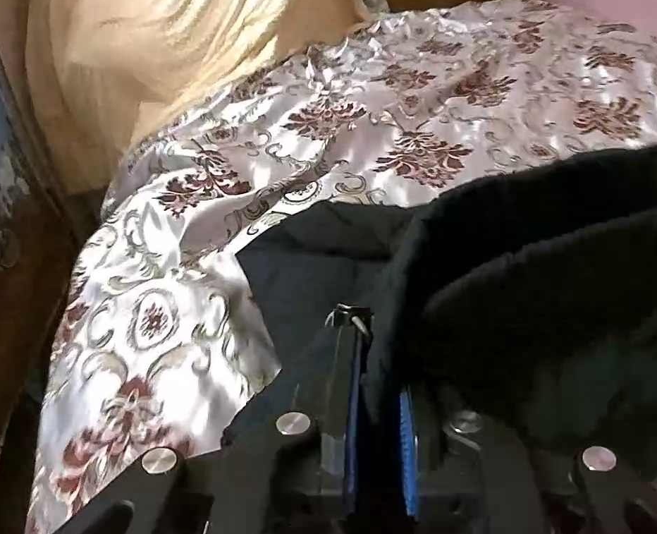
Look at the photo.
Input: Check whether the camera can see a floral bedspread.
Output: Yes
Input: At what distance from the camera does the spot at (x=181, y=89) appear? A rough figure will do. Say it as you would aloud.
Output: One thousand seventy millimetres
